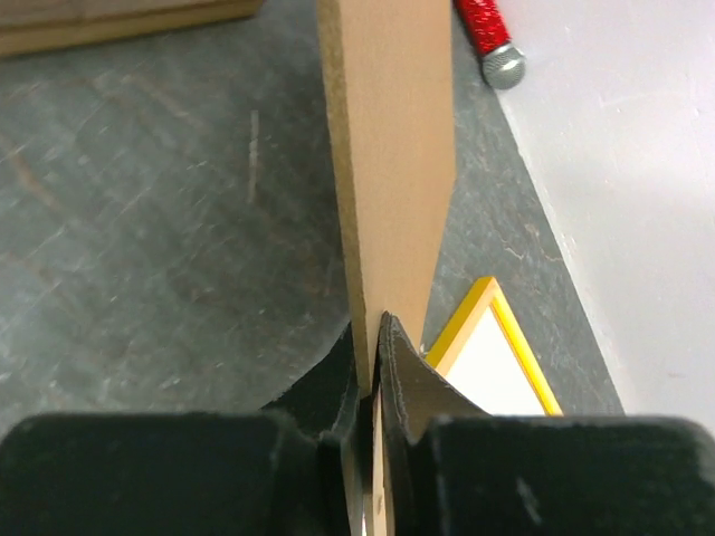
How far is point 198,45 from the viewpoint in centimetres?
32.6

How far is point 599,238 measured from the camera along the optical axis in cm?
64.7

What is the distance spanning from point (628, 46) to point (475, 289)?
321 millimetres

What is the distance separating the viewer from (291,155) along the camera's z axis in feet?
1.200

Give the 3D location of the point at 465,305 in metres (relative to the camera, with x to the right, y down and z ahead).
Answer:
(0.108, 0.038, 0.480)

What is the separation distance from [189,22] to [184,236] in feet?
0.462

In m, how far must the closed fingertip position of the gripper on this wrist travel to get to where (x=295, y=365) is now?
0.196

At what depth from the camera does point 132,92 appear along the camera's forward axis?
0.291 m

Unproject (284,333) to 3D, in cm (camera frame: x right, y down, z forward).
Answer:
(-5.0, 4.5, 33.4)

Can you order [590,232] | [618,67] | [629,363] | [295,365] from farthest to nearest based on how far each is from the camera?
[629,363]
[590,232]
[618,67]
[295,365]

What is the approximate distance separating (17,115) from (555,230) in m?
0.613

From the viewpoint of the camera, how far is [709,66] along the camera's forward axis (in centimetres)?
48.5

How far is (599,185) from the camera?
61.1 centimetres

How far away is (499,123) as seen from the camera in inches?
23.73

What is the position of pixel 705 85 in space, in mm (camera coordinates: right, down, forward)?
(371, -195, 495)

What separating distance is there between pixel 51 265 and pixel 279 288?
0.136 meters

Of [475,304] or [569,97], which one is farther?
[569,97]

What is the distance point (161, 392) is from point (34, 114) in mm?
160

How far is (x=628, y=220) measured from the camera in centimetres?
61.3

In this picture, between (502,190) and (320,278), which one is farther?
(502,190)

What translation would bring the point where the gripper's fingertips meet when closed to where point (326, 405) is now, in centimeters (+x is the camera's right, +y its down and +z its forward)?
(-1.0, 0.5, -6.9)

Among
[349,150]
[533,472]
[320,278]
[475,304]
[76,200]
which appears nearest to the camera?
[533,472]

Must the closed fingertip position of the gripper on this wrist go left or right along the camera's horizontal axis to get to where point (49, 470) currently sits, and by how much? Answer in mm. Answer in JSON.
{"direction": "left", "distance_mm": 25}

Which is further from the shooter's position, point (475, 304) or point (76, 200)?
point (475, 304)

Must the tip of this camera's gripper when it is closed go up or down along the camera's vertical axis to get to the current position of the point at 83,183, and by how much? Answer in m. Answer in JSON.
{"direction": "up", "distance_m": 0.063}

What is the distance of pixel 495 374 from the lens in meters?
0.497

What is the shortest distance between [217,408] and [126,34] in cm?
22.6
